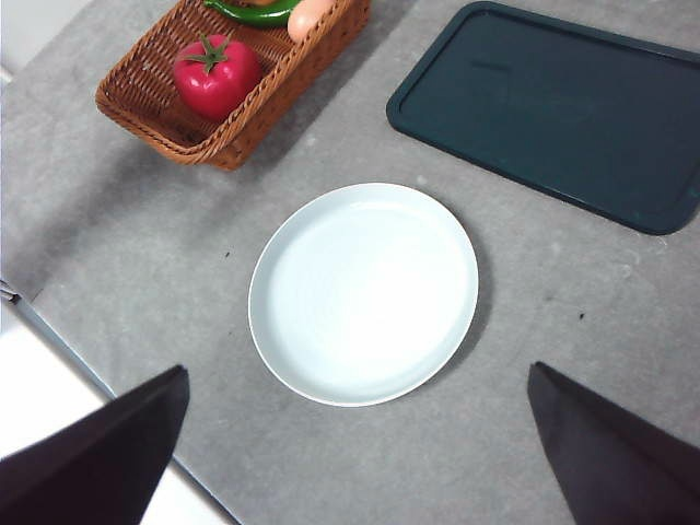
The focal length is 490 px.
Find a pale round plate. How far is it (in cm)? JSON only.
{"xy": [363, 291], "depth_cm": 39.7}
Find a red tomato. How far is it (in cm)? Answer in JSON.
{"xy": [216, 74], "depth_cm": 46.0}
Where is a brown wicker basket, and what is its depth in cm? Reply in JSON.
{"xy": [235, 121], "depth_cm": 43.6}
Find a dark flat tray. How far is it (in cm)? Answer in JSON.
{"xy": [558, 109], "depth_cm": 41.6}
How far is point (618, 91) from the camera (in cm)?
40.7
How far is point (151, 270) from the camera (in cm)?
47.3
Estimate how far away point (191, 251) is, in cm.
46.9
